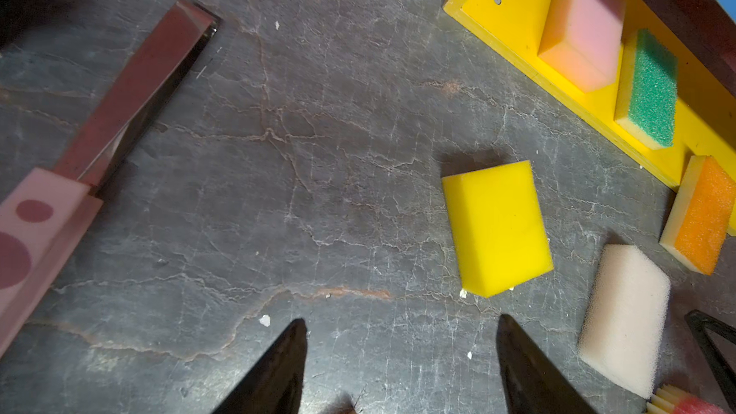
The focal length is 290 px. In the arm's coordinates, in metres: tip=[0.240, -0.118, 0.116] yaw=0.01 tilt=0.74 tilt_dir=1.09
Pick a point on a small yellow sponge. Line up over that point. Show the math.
Small yellow sponge: pixel (497, 226)
Spot straight below the gripper: (334, 276)
Gap right in the picture ≈ 0.114 m
Gap up in the picture ≈ 0.030 m
Picture right, in the arm's axes = (cos(yaw), sin(yaw)) = (cos(0.01), sin(0.01)) = (1.000, 0.010)
Picture up, in the arm's axes = (-sin(yaw), cos(yaw)) = (-0.010, 1.000)
Move = gap right * picture right + gap up * picture up = 0.114 * (1.000, 0.010) + 0.030 * (-0.010, 1.000) = (0.114, 0.031) m
Goal = tip + move = (0.240, -0.118) + (0.114, 0.031) = (0.354, -0.087) m
Distance to move = sqrt(0.114^2 + 0.031^2) = 0.118 m
Lined up already (within 0.02 m)? 0.118 >= 0.02, so no
